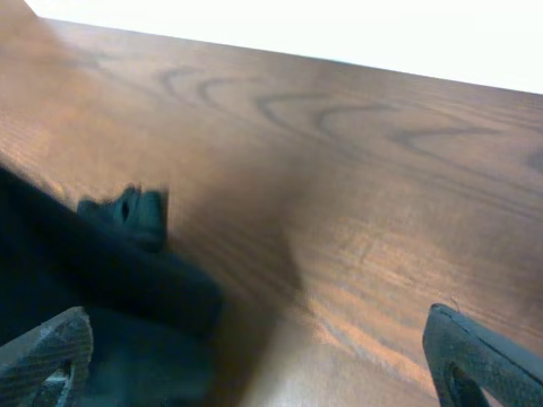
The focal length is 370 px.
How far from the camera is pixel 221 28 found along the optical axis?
584mm

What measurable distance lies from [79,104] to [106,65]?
0.319 ft

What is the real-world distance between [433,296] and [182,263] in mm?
268

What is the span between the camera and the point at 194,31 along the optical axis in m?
0.624

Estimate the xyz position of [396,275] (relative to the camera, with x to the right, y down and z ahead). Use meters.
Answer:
(0.122, 0.070, 0.364)

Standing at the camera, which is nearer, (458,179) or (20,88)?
(458,179)

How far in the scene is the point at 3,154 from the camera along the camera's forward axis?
0.616m

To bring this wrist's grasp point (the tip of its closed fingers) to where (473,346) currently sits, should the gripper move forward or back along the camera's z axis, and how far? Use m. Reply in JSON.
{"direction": "back", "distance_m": 0.019}

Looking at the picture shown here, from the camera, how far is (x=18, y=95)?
697mm

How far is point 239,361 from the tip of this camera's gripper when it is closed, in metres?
0.293

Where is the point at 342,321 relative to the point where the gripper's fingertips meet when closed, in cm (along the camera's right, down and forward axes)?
(7.2, 7.9, 26.1)

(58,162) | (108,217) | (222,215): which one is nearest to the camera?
(222,215)

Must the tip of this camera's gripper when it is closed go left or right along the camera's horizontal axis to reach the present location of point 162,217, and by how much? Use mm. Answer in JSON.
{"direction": "left", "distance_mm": 136}

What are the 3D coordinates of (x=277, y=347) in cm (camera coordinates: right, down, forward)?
(0.6, 14.0, 35.8)

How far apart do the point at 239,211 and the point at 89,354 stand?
0.350 m

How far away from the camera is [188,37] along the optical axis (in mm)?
644

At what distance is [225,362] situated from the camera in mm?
362

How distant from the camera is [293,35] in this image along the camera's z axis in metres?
0.521

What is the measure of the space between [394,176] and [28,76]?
2.433 ft

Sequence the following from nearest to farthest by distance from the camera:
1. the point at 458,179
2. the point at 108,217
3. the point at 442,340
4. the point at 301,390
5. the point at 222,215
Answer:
the point at 442,340, the point at 301,390, the point at 458,179, the point at 222,215, the point at 108,217

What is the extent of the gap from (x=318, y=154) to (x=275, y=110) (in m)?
0.101

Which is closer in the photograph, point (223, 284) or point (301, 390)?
point (301, 390)

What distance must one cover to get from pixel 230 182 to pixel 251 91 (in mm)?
158

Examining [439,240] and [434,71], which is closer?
[439,240]

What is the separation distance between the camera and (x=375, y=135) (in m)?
0.449

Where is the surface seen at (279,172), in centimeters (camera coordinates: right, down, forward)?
(1.0, -3.9, 45.7)

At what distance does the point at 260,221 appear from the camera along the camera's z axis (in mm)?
430
